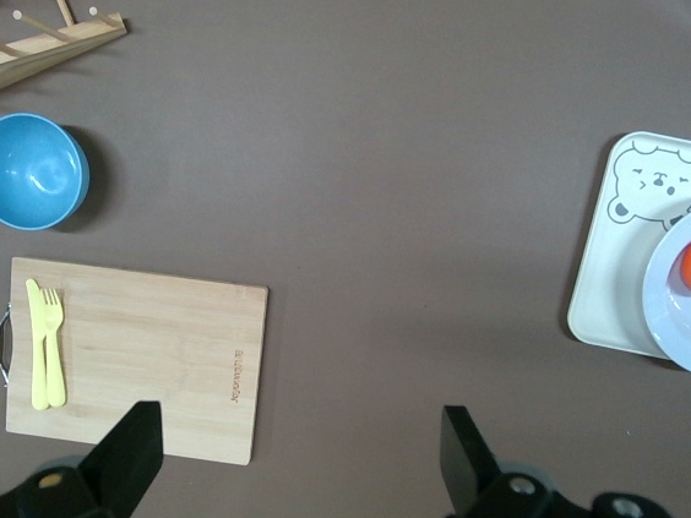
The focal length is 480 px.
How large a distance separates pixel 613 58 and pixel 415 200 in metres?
0.29

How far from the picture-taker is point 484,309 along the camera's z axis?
0.61 metres

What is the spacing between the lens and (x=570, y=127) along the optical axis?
58.3 cm

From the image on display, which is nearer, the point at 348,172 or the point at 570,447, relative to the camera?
the point at 348,172

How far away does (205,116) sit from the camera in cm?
58.1

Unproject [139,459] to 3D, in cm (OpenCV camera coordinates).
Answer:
(-5.9, 5.7, 13.3)

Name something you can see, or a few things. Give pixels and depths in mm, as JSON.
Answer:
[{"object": "plate", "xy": [672, 328], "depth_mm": 606}]

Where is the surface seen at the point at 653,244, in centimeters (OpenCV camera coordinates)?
(38.4, -1.8, 59.8)

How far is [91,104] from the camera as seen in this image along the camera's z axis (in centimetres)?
57.9

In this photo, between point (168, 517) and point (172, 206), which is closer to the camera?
point (172, 206)

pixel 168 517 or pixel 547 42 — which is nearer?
pixel 547 42

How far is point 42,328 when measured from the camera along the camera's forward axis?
0.59 metres

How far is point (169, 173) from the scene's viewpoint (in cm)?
58.9

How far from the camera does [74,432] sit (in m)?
0.62

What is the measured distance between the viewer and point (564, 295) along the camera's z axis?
0.61 m

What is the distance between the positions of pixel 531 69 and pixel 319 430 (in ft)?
1.73

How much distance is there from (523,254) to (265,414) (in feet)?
1.29
